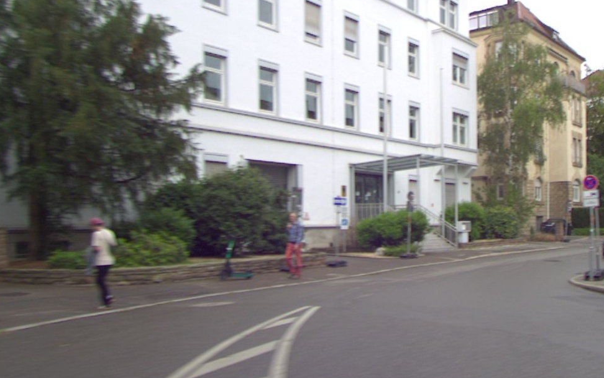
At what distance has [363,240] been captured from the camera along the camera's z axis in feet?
94.9

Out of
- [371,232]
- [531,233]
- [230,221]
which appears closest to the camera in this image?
[230,221]

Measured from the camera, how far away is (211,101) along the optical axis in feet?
89.3

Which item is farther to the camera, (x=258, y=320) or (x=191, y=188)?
(x=191, y=188)

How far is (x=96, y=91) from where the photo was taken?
17.7m

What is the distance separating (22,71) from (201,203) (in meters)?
6.36

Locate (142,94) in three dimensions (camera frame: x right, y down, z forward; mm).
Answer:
(-4995, -2848, 20414)

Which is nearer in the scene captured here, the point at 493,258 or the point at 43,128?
the point at 43,128

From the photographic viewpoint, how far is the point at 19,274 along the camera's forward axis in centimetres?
1703

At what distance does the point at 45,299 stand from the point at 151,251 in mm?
4046

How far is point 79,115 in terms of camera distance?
54.9 ft

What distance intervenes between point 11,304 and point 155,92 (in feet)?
29.5

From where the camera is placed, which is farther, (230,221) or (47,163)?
(230,221)

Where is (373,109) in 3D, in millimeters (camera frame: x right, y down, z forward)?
(4109, -4398, 35332)

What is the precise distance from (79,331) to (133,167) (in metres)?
14.0

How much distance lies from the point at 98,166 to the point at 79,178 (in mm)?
1713

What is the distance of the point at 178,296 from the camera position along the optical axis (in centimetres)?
1390

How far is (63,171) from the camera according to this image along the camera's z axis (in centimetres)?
1948

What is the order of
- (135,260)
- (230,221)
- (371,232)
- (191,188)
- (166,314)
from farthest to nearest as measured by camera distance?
1. (371,232)
2. (191,188)
3. (230,221)
4. (135,260)
5. (166,314)

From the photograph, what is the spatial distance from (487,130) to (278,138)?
94.7ft

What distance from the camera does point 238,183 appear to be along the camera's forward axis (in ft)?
68.6

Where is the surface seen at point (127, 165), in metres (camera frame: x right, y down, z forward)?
(-5.06, -0.64, 18.78)

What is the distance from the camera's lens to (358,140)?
112ft
